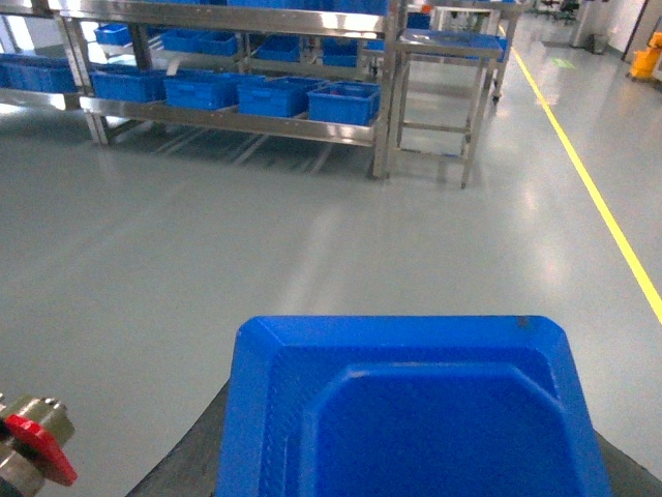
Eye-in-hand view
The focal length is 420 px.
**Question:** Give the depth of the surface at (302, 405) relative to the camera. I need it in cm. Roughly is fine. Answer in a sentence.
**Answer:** Relative to the camera, the surface at (302, 405) sits at a depth of 6 cm.

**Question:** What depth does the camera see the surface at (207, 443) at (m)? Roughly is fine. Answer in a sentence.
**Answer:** The surface at (207, 443) has a depth from the camera of 0.07 m.

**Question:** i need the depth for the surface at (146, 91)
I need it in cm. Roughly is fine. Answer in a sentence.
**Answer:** In camera coordinates, the surface at (146, 91) has a depth of 252 cm.

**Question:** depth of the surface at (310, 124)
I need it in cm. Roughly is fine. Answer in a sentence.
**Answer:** The distance between the lens and the surface at (310, 124) is 236 cm.

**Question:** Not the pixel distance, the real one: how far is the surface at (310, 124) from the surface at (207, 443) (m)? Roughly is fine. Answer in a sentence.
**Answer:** The 3D distance between the surface at (310, 124) and the surface at (207, 443) comes to 2.43 m.

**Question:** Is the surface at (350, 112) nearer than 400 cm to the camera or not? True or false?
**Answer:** True

